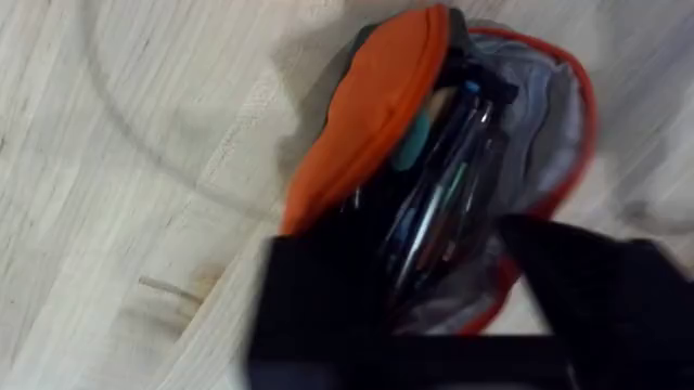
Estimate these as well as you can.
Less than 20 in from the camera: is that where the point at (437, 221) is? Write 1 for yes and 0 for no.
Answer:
1
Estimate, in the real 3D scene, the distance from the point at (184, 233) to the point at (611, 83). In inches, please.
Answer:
11.2
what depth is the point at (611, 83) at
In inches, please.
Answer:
9.5
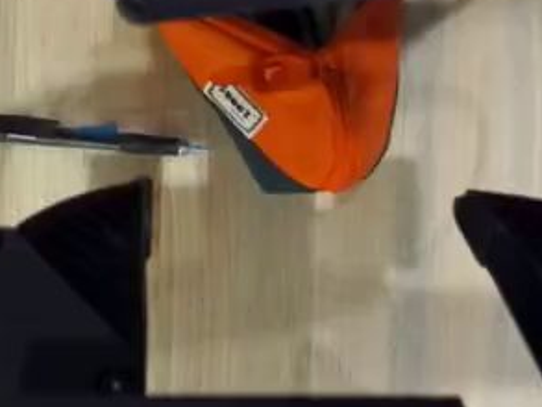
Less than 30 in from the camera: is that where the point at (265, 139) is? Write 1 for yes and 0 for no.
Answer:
1
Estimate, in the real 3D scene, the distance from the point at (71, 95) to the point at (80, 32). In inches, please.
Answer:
1.5
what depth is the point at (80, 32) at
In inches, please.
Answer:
15.2
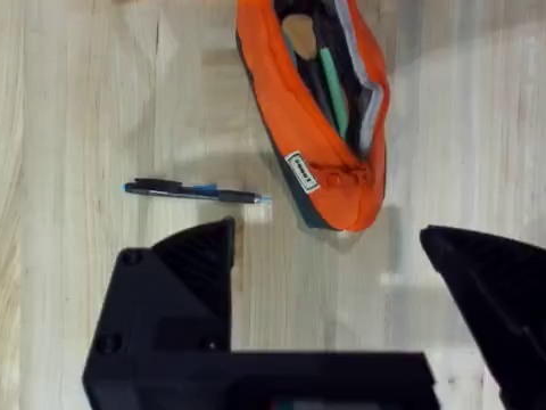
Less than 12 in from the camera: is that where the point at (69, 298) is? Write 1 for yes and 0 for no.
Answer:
0
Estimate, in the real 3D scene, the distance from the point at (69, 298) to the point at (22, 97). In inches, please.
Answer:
8.3
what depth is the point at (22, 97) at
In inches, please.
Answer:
15.7
